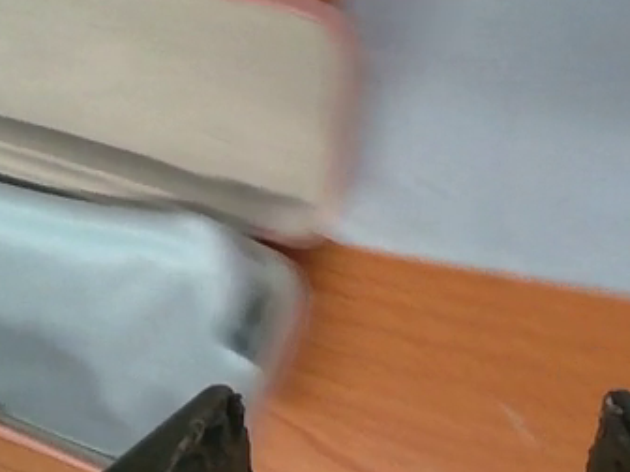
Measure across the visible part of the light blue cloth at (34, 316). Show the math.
True size ≈ 6.1 cm
Edges: (13, 416), (61, 196)
Size in the image = √((61 - 13)² + (416 - 196)²) = 225 px
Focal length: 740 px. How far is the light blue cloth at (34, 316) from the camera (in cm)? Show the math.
Distance from the camera = focal length · true size / size in the image = 740 · 6.1 / 225 = 20.1 cm
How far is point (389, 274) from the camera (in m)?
0.214
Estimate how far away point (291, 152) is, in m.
0.209
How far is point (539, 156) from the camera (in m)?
0.211
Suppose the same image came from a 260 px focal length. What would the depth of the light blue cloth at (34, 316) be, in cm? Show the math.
Distance from the camera = focal length · true size / size in the image = 260 · 6.1 / 225 = 7.0 cm
